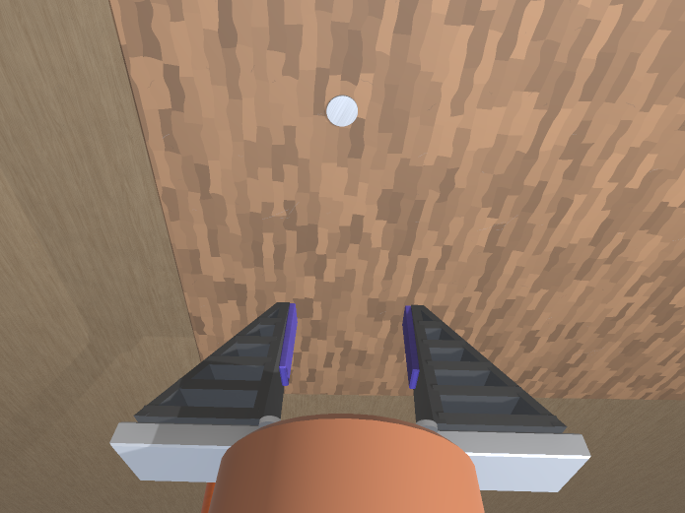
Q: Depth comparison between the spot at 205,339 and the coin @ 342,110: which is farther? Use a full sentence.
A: Between the spot at 205,339 and the coin @ 342,110, the object deeper in the scene is the spot at 205,339.
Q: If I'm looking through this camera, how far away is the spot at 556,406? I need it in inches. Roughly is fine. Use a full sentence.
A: From the lens, the spot at 556,406 is about 97in away.
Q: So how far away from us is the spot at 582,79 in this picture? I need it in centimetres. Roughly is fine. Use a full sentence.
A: From the viewpoint of this photo, the spot at 582,79 is 30cm away.
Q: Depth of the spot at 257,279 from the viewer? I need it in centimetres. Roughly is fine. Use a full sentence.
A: Relative to the camera, the spot at 257,279 sits at a depth of 43cm.
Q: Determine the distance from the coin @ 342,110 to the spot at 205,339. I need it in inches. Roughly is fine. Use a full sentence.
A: From the coin @ 342,110 to the spot at 205,339 it is 13in.
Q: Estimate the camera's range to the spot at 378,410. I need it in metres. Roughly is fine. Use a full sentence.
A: In this image, the depth of the spot at 378,410 is roughly 2.41m.
